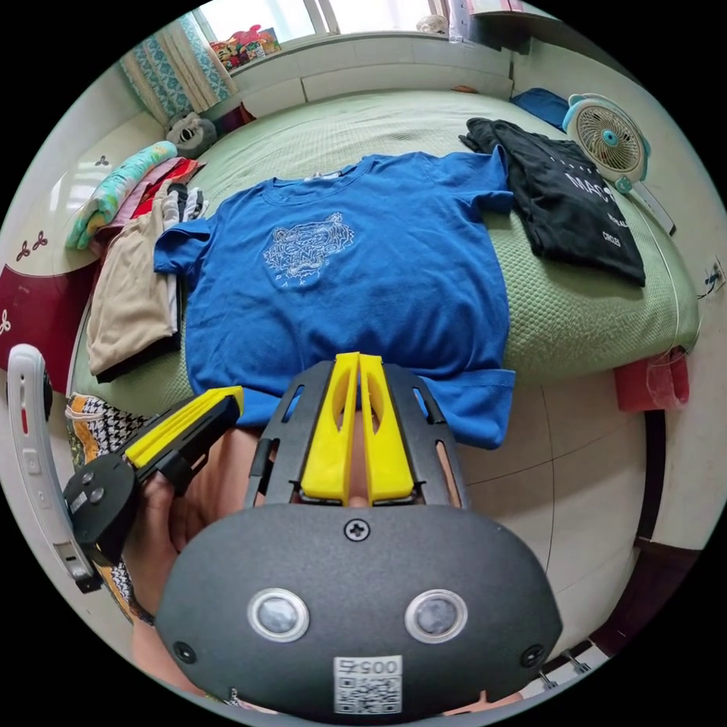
**Question:** Which one is less deep in the scene, the blue t-shirt seen at (354, 274) or the spot at (508, 510)? Reply in plain English.
**Answer:** The blue t-shirt seen at (354, 274) is nearer the lens.

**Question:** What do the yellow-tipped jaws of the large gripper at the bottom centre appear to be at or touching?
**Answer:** They appear to be at the lower edge of the blue shirt.

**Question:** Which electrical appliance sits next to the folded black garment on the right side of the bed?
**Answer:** A small fan sits next to the folded black garment.

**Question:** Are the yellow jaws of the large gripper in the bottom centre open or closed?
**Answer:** The gripper looks closed, or nearly so, with its yellow tips together.

**Question:** Which object lies further away from the lens, the spot at (191, 235) or the spot at (505, 502)? Reply in plain English.
**Answer:** That's the spot at (505, 502).

